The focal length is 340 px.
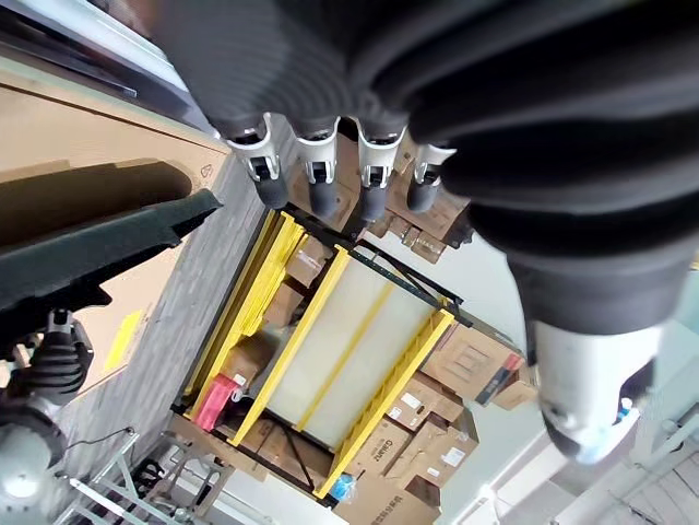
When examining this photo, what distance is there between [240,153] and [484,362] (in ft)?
7.883

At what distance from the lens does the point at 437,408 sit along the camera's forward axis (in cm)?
235.1

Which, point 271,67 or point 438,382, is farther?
point 438,382

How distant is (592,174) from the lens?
4.9 cm

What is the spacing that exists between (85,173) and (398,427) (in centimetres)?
244.8

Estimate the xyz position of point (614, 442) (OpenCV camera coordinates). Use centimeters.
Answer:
(7.6, 4.6, 10.0)

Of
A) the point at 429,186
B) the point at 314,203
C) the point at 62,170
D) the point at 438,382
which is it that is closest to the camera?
the point at 429,186

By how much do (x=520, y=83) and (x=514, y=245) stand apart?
0.032 meters

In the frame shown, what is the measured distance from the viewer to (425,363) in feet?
7.658

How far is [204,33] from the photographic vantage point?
0.064 metres

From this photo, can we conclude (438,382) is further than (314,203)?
Yes

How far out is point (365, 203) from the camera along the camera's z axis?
201 millimetres

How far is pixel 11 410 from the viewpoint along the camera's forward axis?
27.2 cm

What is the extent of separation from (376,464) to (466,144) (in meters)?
2.838

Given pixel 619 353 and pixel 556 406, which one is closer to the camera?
pixel 619 353

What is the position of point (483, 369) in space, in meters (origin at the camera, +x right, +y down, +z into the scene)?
(0.859, 0.574, 2.302)

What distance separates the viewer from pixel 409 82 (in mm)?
60

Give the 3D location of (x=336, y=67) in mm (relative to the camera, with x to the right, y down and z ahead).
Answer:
(-4, -42, 66)

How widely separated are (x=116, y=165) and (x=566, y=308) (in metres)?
0.407

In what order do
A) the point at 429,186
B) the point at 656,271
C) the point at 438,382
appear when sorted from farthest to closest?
the point at 438,382, the point at 429,186, the point at 656,271

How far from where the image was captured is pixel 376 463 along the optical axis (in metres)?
2.544

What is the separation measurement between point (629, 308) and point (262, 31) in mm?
87

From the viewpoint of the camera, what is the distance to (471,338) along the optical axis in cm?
223.1
